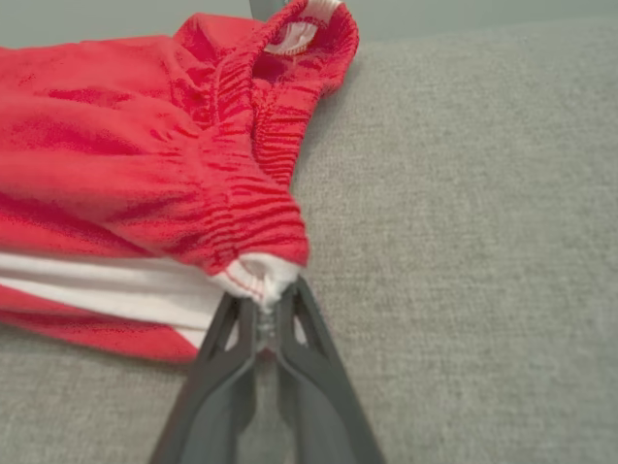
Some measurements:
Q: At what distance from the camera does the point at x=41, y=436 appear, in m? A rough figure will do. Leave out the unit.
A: 0.10
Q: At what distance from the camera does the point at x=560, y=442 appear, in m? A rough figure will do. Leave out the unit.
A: 0.10
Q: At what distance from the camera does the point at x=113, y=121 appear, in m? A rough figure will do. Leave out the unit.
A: 0.13
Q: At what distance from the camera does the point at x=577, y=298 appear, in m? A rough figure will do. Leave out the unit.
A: 0.12
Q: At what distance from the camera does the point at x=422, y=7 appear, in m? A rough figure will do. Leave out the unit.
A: 0.53
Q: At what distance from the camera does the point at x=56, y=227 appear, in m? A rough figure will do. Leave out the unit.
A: 0.11
